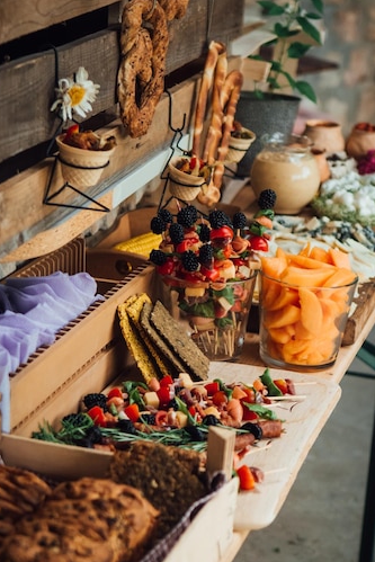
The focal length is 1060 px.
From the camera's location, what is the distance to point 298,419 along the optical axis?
2.42 meters

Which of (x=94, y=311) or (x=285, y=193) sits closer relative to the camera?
(x=94, y=311)

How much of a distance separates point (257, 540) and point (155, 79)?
2.29m

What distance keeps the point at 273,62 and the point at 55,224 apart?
187cm

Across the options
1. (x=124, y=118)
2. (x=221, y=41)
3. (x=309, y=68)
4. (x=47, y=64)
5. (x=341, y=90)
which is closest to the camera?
(x=47, y=64)

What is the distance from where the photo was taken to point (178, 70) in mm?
3593

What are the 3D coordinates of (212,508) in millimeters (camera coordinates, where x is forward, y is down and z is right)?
(1795, 385, 42)

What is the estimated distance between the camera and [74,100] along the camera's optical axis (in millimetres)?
2363

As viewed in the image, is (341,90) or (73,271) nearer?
(73,271)

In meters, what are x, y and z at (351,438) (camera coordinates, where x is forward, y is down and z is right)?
(5.23, 0.78, 0.81)

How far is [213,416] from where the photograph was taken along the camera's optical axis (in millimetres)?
2309

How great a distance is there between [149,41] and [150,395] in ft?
3.09

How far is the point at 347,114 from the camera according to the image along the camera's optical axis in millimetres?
8665

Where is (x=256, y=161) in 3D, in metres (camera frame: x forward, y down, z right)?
(3.72, -0.42, 0.24)

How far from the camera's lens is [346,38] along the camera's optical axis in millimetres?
8445

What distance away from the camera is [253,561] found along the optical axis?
4273 mm

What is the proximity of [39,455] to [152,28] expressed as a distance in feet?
4.36

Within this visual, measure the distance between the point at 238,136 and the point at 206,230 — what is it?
948 millimetres

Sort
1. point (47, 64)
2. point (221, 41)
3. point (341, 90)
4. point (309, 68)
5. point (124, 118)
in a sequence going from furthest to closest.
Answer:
point (341, 90)
point (309, 68)
point (221, 41)
point (124, 118)
point (47, 64)

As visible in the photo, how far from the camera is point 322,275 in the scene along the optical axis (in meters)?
2.69

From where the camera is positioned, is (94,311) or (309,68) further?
(309,68)

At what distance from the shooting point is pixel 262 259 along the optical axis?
2.73 meters

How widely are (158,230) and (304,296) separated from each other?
40cm
